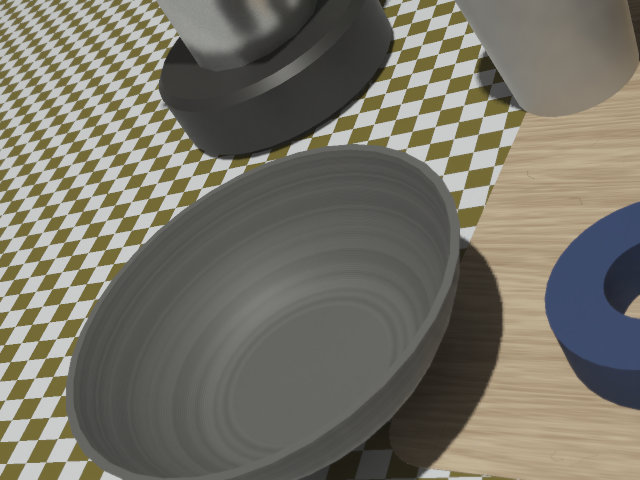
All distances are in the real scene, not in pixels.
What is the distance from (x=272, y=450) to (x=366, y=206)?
3.73 inches

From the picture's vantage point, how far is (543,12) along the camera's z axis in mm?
384

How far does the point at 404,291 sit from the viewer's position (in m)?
0.378

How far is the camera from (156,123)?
579 mm

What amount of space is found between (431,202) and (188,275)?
105 millimetres

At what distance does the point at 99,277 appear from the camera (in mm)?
496

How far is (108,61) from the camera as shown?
67.0 cm

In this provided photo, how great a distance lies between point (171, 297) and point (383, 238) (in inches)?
3.30

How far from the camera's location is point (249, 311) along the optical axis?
1.348ft

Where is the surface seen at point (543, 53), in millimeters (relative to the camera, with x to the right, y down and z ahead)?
(82, -68, 398)

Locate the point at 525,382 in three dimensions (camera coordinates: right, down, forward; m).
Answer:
(0.063, 0.044, 0.335)

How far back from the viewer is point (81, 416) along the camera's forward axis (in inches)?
14.00

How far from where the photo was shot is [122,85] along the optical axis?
63.5 cm

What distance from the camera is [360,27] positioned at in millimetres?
493

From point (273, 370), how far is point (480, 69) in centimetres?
17.0

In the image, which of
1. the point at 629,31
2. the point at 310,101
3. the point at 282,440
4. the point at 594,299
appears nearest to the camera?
the point at 594,299

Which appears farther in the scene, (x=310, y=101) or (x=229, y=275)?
(x=310, y=101)

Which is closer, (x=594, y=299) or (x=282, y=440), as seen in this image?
(x=594, y=299)

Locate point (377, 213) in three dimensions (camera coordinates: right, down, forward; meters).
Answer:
(0.021, -0.010, 0.391)

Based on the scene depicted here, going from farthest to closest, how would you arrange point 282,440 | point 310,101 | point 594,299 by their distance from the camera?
point 310,101 > point 282,440 > point 594,299

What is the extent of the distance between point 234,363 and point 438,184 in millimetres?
106

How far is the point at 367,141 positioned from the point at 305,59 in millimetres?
46

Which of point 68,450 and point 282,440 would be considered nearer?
point 282,440
